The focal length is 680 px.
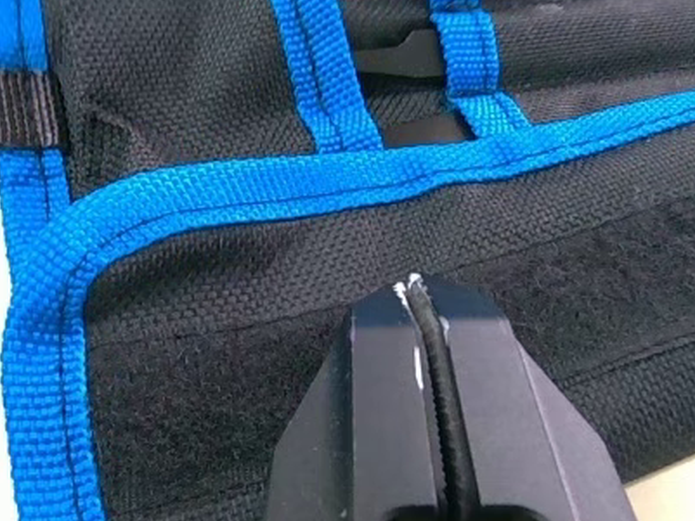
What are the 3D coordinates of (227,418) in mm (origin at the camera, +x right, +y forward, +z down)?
(-16, 90, 21)

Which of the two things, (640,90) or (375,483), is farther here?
(640,90)

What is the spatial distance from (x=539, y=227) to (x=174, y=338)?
0.06 metres

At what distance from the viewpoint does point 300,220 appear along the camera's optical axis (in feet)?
0.35

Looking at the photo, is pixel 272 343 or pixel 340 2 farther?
pixel 340 2

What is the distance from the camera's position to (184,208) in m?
0.10

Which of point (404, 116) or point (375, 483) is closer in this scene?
point (375, 483)

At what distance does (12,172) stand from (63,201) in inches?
0.43

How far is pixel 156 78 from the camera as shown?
0.370ft

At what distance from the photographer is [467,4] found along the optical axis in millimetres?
138

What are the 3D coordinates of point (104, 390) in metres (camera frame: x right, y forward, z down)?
(-0.032, 0.090, 0.017)

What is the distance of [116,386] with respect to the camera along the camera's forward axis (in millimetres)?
90

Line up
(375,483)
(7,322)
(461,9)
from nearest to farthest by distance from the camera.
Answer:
(375,483) < (7,322) < (461,9)

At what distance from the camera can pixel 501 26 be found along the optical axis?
0.454 feet

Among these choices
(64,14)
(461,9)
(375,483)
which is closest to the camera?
(375,483)

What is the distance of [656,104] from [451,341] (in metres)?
0.09

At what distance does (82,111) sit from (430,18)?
0.230ft

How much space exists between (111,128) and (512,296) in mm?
69

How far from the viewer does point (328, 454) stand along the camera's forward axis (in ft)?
0.21

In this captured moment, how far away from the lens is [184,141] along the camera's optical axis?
11.2cm

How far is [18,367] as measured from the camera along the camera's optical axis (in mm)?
87

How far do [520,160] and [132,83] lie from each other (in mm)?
68

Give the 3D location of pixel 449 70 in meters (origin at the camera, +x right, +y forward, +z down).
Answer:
(0.020, 0.132, -0.037)
